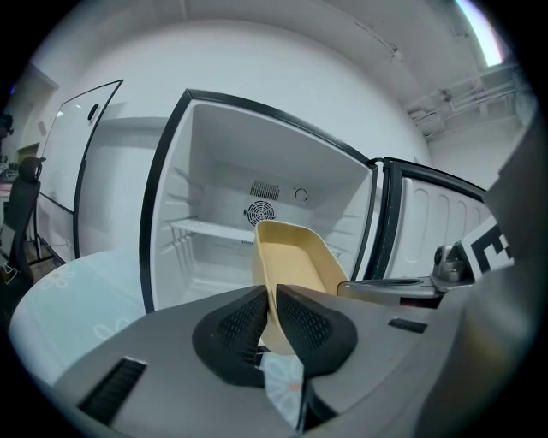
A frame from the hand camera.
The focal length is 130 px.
Q: Please report the distance between the lens and the container @ <295, 257>. Give it in m.
A: 0.192 m
Q: Point <367, 125> to point <331, 131>, how far (m)?
A: 0.442 m
Q: Tell me which of point <164, 201> and point <331, 131> is more distant from the lens.
A: point <331, 131>
